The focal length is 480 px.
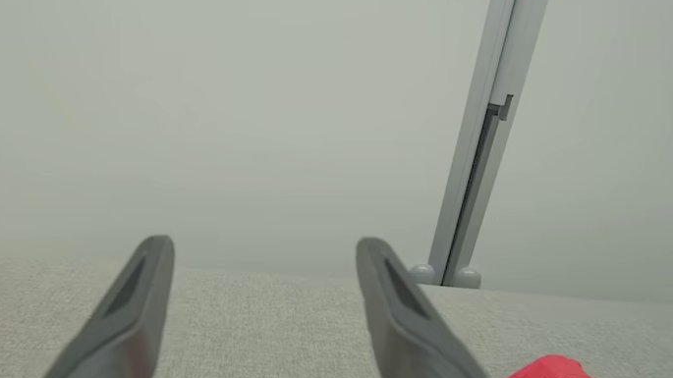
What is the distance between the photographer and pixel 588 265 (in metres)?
0.788

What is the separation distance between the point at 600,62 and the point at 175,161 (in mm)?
584

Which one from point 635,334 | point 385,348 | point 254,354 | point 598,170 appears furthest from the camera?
point 598,170

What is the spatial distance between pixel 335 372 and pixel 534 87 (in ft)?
1.715

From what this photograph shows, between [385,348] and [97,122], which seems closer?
[385,348]

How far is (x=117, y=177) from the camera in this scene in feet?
2.197

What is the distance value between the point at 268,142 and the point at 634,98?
0.496 m

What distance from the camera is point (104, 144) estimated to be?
2.137ft

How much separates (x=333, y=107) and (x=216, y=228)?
0.248m

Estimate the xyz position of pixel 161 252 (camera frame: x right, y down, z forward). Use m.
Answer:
(-0.034, 0.012, 0.089)

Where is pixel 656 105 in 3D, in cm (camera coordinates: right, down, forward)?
(43.0, -11.2, 70.4)

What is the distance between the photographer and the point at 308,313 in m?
0.372

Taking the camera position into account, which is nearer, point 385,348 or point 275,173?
point 385,348

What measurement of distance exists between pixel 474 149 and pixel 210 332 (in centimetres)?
49.5

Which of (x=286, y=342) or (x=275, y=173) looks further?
(x=275, y=173)

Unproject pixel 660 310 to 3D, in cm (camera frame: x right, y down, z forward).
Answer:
(29.7, 11.3, 46.7)

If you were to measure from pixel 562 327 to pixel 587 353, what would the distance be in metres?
0.040

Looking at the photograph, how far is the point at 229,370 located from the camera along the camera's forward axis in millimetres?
293

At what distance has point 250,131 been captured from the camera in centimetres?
66.3

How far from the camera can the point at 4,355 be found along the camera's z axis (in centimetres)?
27.7

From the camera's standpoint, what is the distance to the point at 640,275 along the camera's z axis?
801 millimetres

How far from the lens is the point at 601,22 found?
659 millimetres

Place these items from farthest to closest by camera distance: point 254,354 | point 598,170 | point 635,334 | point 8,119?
point 598,170
point 8,119
point 635,334
point 254,354
